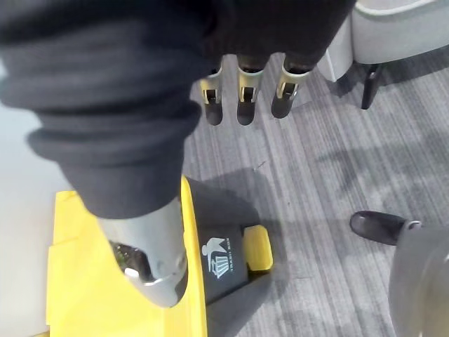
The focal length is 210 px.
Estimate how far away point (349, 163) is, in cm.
55.3
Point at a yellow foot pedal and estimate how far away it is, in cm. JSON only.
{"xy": [256, 240], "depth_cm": 59.6}
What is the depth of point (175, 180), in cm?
6.4
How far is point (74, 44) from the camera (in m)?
0.039
